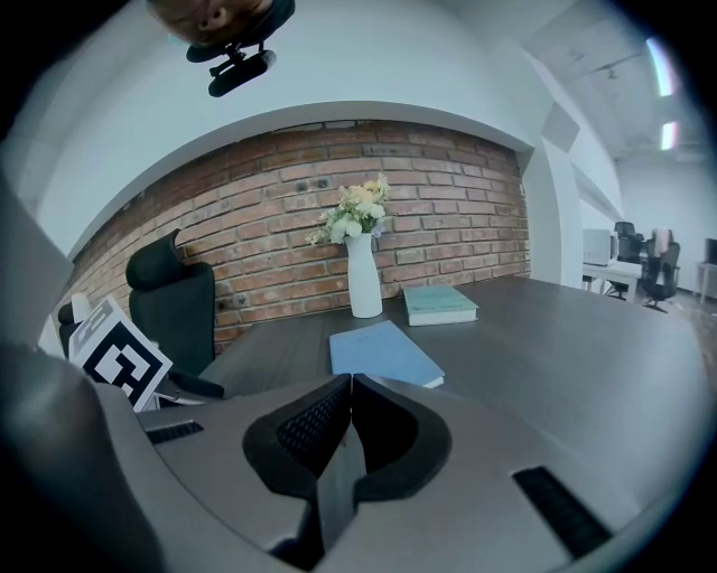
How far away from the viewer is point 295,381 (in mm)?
259

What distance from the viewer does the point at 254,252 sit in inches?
20.94

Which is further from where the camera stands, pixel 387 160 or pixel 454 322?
pixel 387 160

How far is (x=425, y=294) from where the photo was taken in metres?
0.500

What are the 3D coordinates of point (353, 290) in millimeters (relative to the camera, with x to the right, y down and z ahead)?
(-5, 1, 492)

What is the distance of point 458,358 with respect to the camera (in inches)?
9.69

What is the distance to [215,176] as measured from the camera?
451mm

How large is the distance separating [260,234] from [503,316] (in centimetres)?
76.0

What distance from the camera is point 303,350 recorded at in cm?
35.5

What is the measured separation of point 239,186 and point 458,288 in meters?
0.914

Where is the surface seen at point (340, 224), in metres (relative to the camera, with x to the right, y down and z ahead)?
(-0.038, -0.167, 0.411)

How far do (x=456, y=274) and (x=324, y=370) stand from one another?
2.079 ft

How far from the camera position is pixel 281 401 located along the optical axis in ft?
0.230

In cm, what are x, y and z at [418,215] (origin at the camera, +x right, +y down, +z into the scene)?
(23.6, -28.0, 58.1)

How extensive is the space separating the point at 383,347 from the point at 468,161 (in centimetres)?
84.8

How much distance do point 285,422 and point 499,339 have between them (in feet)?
1.217

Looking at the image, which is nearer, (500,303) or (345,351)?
(345,351)

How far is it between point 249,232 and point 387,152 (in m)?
0.573

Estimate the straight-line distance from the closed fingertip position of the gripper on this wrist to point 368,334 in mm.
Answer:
260

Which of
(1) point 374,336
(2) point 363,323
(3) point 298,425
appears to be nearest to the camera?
(3) point 298,425

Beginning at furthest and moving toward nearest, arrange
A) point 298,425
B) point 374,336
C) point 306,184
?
point 306,184 > point 374,336 > point 298,425

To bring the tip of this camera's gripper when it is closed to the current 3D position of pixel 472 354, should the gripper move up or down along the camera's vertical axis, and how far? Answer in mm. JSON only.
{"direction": "down", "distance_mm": 57}

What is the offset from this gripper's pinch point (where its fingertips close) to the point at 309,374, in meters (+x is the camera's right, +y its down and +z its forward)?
(-0.073, 0.095, 0.168)

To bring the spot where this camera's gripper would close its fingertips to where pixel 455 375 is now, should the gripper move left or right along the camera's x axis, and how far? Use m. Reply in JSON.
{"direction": "right", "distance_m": 0.155}

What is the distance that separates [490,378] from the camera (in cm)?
18.6

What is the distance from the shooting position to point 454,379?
0.206 meters

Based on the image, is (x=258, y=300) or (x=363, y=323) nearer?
(x=363, y=323)
